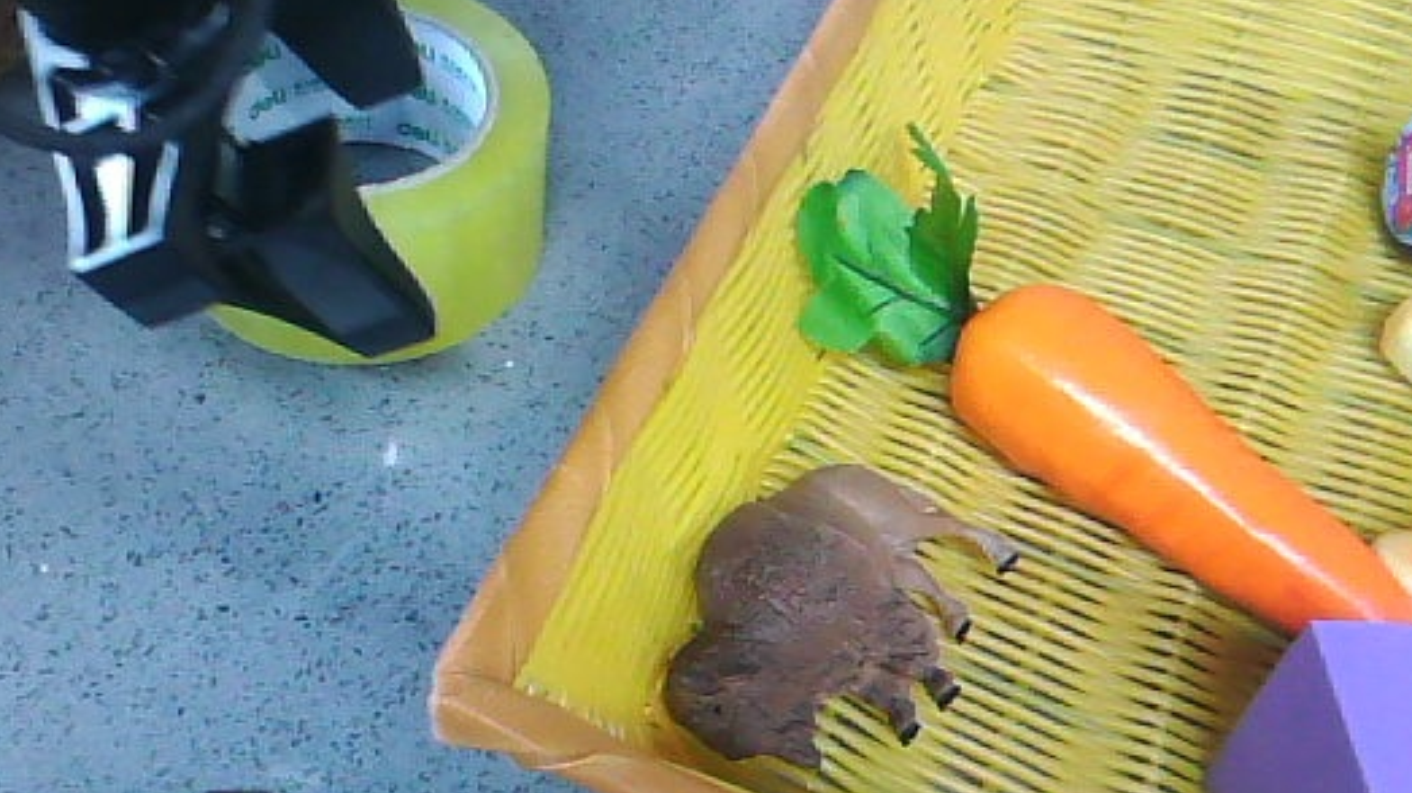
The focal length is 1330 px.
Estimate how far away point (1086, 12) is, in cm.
45.0
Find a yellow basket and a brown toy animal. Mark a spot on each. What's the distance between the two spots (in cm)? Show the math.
Yellow basket: pixel (1167, 128), depth ≈ 43.2 cm
Brown toy animal: pixel (813, 573), depth ≈ 28.5 cm
Gap across the image ≈ 19.9 cm
Depth gap = 43.2 − 28.5 = 14.7 cm
Total distance = √(gap across the image² + depth gap²) = √(19.9² + 14.7²) = 24.7 cm
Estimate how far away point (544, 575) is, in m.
0.245
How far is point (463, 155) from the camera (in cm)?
34.8
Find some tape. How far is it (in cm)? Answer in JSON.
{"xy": [460, 214], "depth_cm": 34.2}
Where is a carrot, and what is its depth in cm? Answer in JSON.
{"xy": [1059, 384], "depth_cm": 32.3}
